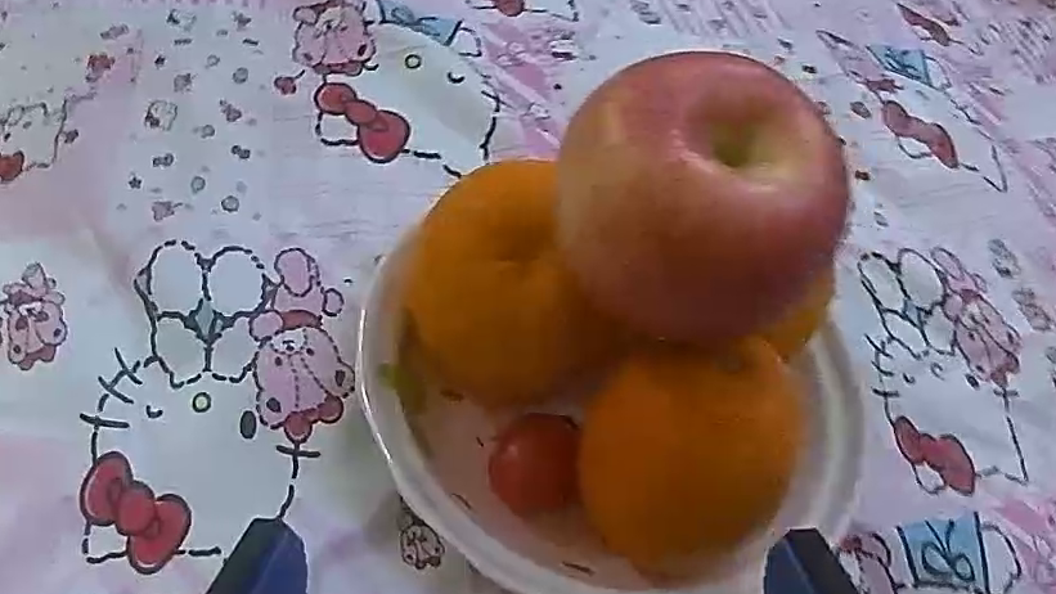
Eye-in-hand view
Measure the width of the large red apple from the image. Give it in millimetres. A rough figure will do. Answer in a sentence. I'd estimate 77 mm.
Between the white plate and the large red apple, which is at greater depth? Answer in a sentence. The white plate is the more distant one.
What's the range from the camera to the small red tomato at (530, 468) in millimetres? A rough figure will do. Tell me briefly. 259 mm or so.
